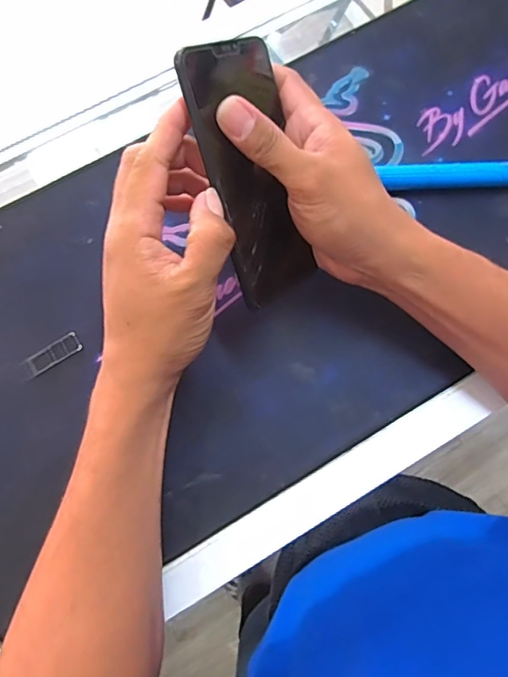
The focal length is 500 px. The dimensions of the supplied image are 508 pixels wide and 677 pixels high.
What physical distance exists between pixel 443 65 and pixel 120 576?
1.486 ft

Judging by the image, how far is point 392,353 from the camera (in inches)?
13.90

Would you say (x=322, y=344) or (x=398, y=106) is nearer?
(x=322, y=344)

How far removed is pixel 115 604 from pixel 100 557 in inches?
1.05

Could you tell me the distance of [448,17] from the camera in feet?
1.39

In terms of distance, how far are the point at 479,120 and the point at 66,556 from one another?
1.417ft

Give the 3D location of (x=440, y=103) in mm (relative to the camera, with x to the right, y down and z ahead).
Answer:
(155, -195, 407)

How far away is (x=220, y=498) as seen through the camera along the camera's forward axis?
0.34 m

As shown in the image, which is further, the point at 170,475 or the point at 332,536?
the point at 332,536

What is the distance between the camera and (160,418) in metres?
0.30

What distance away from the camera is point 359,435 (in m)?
0.35

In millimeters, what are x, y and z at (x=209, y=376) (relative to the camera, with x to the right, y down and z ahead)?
(-32, 27, 353)

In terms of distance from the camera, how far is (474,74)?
0.41m

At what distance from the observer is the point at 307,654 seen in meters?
0.30

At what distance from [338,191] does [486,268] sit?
103 mm

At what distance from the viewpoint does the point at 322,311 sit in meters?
0.36

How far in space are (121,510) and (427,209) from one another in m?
0.31

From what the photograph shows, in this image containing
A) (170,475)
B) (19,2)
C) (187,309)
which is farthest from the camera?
(19,2)

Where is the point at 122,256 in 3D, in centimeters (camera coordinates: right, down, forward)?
(-7.1, -4.5, 26.5)

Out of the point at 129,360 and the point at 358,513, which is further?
the point at 358,513

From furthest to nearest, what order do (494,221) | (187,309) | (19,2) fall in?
(19,2), (494,221), (187,309)

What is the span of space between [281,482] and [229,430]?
0.162 feet

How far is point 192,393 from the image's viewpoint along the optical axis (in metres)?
0.35
